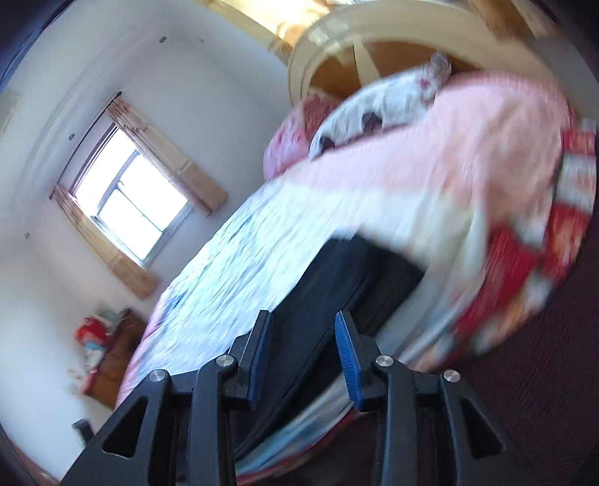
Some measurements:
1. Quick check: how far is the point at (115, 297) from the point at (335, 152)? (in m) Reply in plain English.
It comes to 3.02 m.
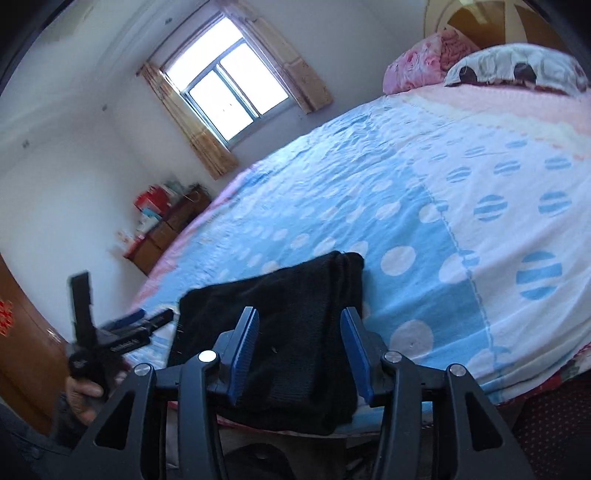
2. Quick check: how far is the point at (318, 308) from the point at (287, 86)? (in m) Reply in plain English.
It comes to 2.30 m.
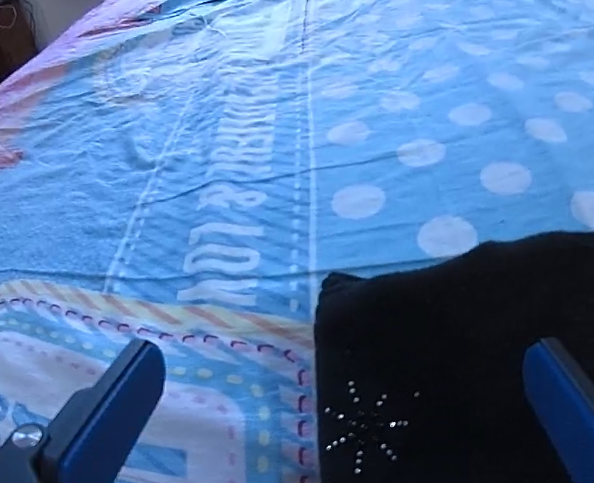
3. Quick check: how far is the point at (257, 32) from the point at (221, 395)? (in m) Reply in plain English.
It comes to 0.46 m.
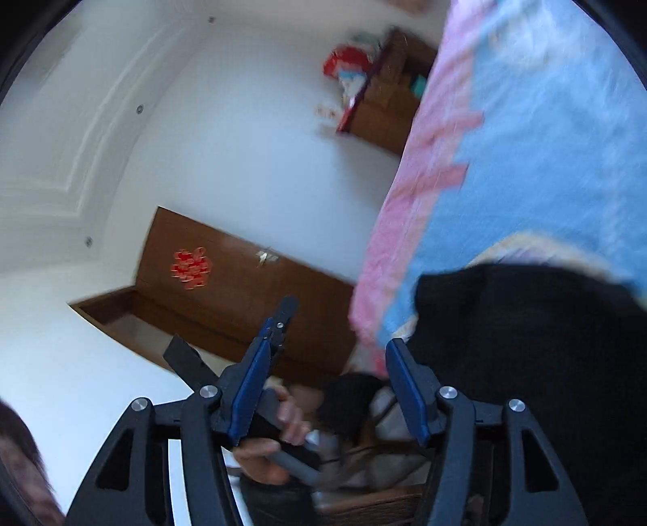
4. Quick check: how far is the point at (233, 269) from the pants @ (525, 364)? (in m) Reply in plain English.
It comes to 1.98 m.
